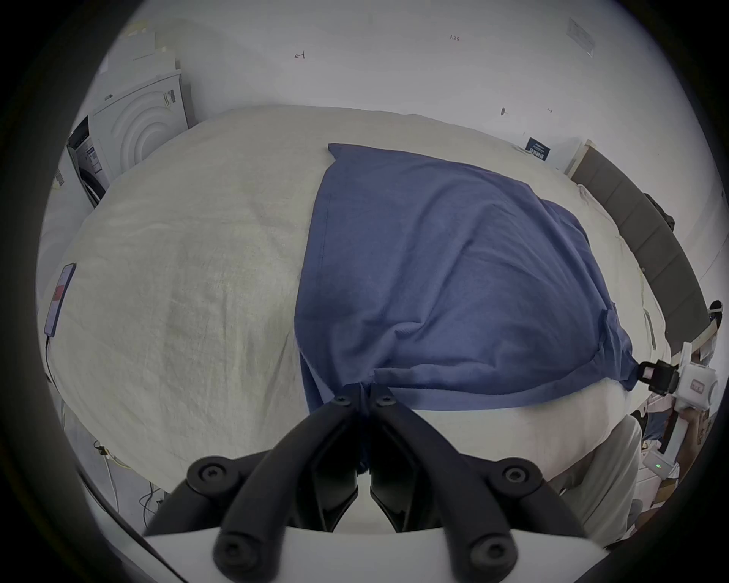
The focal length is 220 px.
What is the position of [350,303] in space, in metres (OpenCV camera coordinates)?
(-0.014, 0.010, 0.196)

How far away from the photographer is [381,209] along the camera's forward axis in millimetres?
270

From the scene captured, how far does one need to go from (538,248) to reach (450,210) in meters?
0.169

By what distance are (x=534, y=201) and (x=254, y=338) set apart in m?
0.552

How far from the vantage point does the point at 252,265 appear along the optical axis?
205 mm

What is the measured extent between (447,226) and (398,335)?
17.3 cm

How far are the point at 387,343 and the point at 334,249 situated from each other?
115mm

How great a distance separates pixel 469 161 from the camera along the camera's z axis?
0.446 m

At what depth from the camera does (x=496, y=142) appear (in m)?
0.705

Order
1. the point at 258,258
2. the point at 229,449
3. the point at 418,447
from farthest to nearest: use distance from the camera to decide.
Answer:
the point at 258,258, the point at 229,449, the point at 418,447

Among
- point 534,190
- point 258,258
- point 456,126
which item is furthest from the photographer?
point 456,126

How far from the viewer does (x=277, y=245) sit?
8.77 inches

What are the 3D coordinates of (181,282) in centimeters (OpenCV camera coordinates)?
(-20.4, -1.1, 18.2)

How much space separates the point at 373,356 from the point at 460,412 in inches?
3.72

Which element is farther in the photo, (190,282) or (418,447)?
(190,282)

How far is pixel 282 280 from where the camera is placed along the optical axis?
7.94 inches

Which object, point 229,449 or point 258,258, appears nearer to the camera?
point 229,449

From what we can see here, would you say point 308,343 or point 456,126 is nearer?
point 308,343

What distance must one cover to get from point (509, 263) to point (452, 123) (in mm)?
953

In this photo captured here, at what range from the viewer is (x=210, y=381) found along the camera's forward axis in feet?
0.470

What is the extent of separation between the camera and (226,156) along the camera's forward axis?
12.98 inches

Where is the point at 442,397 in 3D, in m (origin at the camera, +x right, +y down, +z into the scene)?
(0.063, 0.086, 0.156)

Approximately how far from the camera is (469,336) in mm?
190
